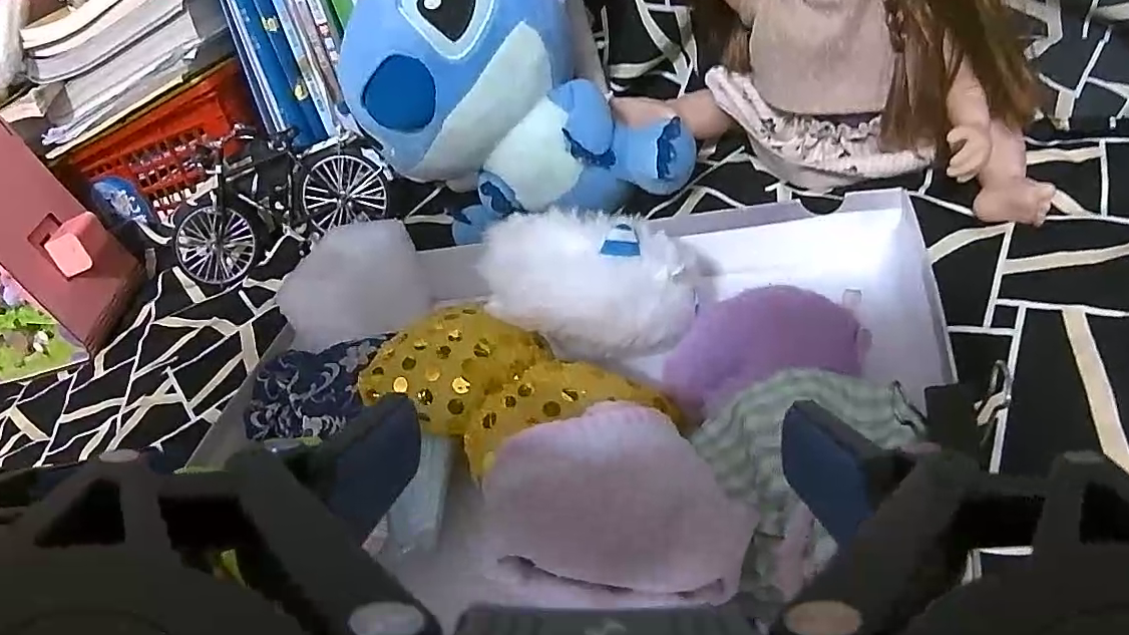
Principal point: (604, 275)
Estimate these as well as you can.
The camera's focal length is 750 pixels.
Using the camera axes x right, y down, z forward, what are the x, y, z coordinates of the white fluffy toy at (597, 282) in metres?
[-0.003, 0.019, 0.256]
